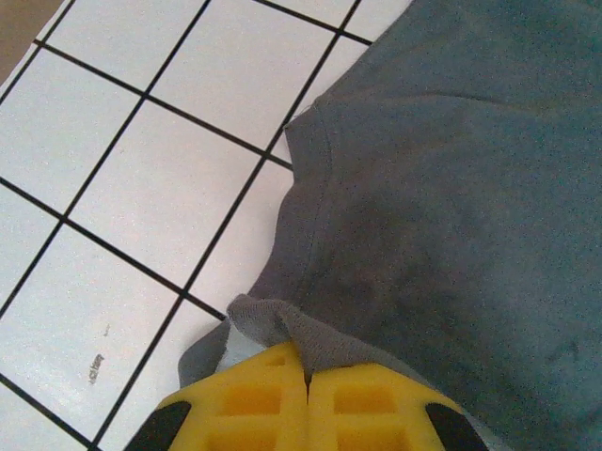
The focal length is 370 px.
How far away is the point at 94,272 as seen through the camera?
234 mm

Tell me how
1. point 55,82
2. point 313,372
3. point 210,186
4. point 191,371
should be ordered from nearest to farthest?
1. point 313,372
2. point 191,371
3. point 210,186
4. point 55,82

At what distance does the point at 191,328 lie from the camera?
8.64 inches

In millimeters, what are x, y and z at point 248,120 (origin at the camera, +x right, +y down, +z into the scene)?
(-33, -70, 244)

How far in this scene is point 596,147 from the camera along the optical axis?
214 mm

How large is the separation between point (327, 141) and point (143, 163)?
0.12 meters

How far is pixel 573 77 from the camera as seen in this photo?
0.23 meters

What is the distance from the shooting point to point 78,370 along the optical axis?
222 mm

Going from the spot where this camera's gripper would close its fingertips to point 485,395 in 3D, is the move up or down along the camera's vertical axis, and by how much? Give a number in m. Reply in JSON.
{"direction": "down", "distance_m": 0.052}

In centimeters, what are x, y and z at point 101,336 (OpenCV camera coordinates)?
(-12.1, 6.6, 22.5)

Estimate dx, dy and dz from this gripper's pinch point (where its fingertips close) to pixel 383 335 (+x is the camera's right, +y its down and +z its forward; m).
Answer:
(0.044, 0.025, 0.108)

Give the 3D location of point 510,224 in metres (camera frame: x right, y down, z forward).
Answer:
(0.120, -0.002, 0.211)

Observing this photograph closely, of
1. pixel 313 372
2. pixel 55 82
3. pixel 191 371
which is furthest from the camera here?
pixel 55 82

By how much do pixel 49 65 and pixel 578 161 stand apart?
1.186 ft

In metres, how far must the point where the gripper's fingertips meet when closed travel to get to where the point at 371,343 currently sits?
0.12

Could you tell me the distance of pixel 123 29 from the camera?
0.891ft

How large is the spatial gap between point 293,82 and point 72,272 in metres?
0.19

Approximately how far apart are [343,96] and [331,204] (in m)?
0.07

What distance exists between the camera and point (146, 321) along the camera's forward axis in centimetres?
22.3

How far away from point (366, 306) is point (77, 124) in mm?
231

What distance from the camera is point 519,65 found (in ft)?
0.76

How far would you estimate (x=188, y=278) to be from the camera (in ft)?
0.74

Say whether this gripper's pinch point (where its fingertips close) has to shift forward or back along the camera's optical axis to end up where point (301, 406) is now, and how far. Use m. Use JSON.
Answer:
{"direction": "back", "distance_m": 0.030}

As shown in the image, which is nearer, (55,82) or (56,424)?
(56,424)

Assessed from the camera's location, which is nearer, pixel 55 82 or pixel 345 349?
pixel 345 349
